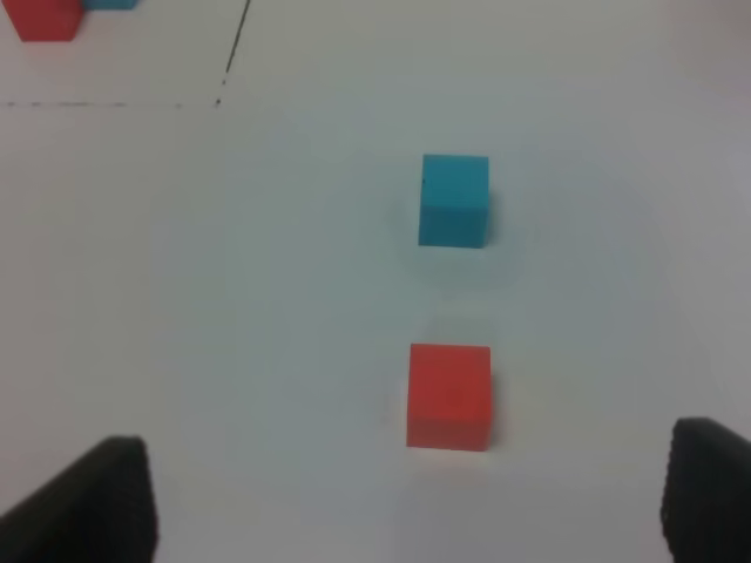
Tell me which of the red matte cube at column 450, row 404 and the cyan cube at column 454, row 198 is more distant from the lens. the cyan cube
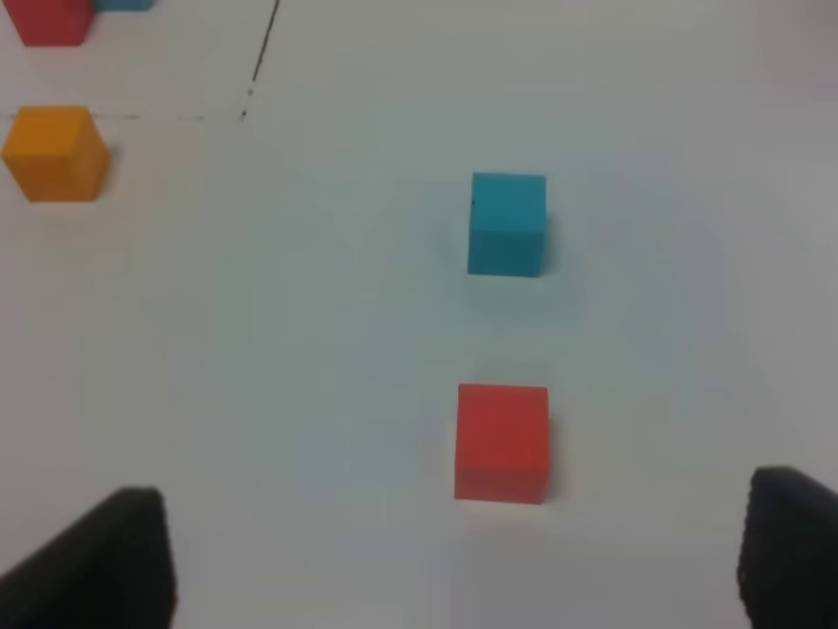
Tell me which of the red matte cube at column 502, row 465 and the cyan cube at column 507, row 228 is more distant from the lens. the cyan cube
